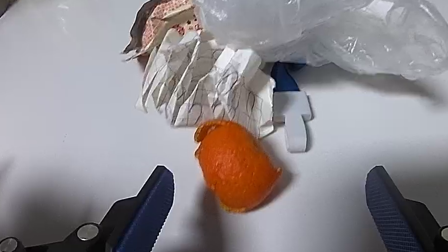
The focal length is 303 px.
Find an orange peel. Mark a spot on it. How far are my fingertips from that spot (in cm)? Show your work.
Where the fingertips would meet: at (271, 183), depth ≈ 12.9 cm
Orange peel: at (237, 168), depth ≈ 11.9 cm
Forward = object depth − fingertip depth = 11.9 − 12.9 = -1.0 cm
Right of the fingertips ≈ -1.3 cm
Down from the fingertips ≈ -0.9 cm
Total distance = √(forward² + right² + down²) = √((-1.0)² + (-1.3)² + (-0.9)²) = 1.9 cm
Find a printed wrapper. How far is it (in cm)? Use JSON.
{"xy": [164, 8], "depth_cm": 18.5}
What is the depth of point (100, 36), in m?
0.244
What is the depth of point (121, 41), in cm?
23.4
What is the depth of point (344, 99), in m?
0.172
